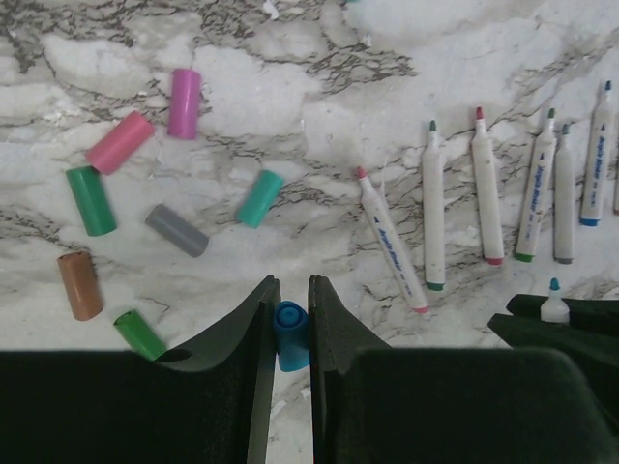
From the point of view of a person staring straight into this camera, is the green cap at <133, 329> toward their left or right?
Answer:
right
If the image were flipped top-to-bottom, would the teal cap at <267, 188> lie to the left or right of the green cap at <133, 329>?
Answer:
right
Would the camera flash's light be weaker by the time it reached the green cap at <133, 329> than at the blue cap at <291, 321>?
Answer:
yes
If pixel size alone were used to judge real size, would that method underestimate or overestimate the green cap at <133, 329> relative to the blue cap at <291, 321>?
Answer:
underestimate
